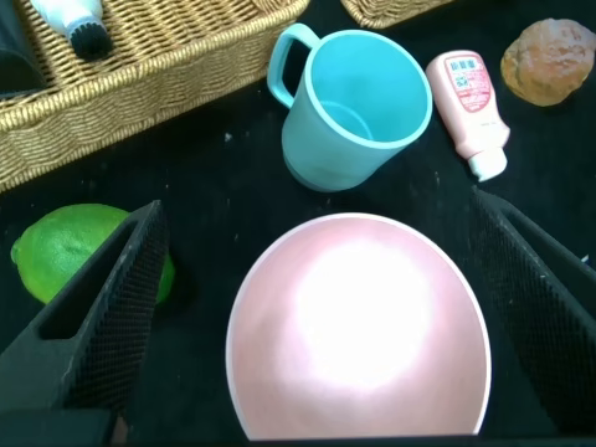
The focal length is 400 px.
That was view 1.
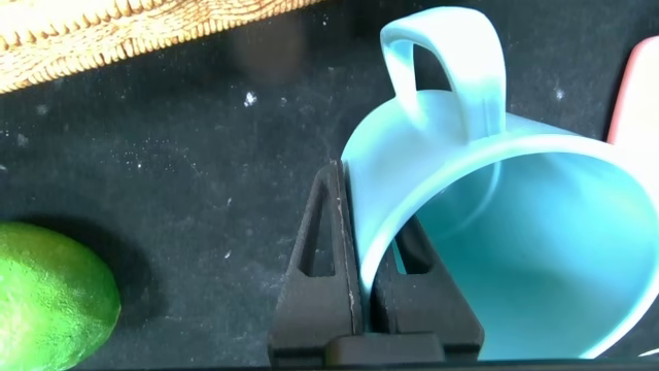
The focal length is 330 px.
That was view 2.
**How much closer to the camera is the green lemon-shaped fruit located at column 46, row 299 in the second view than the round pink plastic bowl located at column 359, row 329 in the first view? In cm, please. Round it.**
16 centimeters

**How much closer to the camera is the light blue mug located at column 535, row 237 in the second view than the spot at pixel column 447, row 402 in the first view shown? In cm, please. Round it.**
12 centimeters

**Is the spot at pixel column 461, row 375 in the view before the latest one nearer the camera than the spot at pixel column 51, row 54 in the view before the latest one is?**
yes

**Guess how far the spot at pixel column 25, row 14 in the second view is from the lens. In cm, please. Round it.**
approx. 8 centimeters

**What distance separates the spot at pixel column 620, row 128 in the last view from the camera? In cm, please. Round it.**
approx. 17 centimeters

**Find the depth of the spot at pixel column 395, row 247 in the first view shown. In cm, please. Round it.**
approx. 25 centimeters

